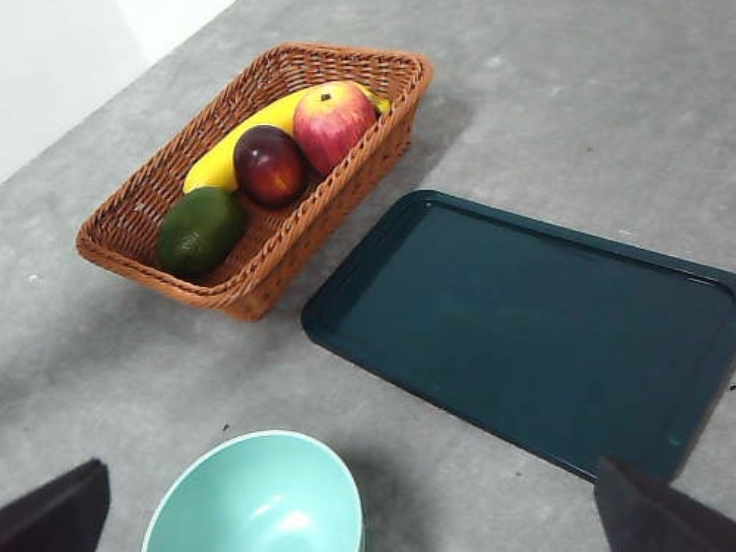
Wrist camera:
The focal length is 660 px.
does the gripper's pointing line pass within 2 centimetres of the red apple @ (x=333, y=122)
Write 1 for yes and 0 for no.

0

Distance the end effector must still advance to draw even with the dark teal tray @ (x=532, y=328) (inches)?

11.6 inches

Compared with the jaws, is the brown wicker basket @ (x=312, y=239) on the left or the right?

left

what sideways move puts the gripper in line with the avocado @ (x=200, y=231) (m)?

left 0.119 metres

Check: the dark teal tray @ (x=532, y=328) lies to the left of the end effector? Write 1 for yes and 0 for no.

0

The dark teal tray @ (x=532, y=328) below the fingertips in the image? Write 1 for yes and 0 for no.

0

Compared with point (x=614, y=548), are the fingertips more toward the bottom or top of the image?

top

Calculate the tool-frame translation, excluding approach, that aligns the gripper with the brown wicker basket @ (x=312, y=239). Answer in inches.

left 1.2 inches, down 2.2 inches

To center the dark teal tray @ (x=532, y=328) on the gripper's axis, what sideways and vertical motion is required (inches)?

right 4.6 inches, down 3.5 inches

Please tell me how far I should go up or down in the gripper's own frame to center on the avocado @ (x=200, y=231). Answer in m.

down 0.054 metres

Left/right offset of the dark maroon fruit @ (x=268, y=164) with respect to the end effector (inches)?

left 2.6 inches

